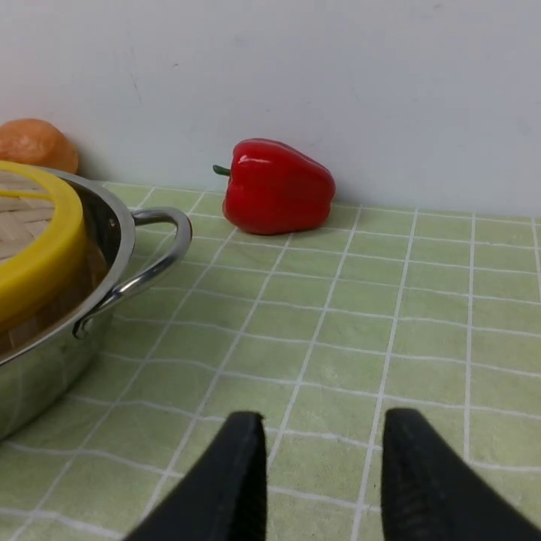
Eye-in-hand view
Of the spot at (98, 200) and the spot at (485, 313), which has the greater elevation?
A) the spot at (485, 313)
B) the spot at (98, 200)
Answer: B
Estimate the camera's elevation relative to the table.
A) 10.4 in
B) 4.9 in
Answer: A
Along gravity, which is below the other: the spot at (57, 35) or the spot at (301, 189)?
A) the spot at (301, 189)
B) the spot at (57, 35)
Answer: A
